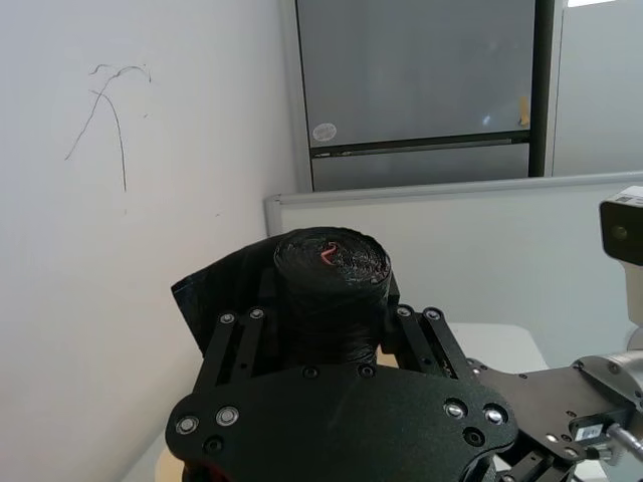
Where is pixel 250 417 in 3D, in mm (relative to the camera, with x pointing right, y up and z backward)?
(-20, -50, -113)

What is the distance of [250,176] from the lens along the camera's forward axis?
85.9 cm

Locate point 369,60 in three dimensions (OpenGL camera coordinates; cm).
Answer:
(14.6, 54.7, -118.6)

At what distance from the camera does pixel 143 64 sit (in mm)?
487

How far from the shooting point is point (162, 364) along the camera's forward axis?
1.740 ft

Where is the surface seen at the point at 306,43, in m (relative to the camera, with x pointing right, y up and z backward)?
(-0.042, 0.610, -1.207)

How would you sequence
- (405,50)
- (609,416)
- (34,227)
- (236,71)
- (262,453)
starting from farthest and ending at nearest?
(405,50) → (236,71) → (34,227) → (609,416) → (262,453)

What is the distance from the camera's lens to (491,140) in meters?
1.179

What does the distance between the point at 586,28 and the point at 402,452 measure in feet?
4.344

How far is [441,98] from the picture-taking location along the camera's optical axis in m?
1.177

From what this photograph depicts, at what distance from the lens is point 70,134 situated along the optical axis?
0.379 m

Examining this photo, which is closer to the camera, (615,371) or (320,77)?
(615,371)

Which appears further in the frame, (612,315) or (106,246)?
(612,315)

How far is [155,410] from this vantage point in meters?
0.510

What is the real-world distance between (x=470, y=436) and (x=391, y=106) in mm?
1203

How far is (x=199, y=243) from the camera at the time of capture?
2.067ft

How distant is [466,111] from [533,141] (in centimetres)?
21.7

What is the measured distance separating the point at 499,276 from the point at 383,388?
0.854 m

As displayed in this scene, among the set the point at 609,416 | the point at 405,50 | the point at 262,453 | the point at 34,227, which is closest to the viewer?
the point at 262,453

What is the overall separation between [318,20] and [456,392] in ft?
4.201

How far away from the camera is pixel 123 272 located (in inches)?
17.85

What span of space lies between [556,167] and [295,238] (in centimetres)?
118.7

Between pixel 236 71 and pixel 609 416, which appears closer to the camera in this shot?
pixel 609 416
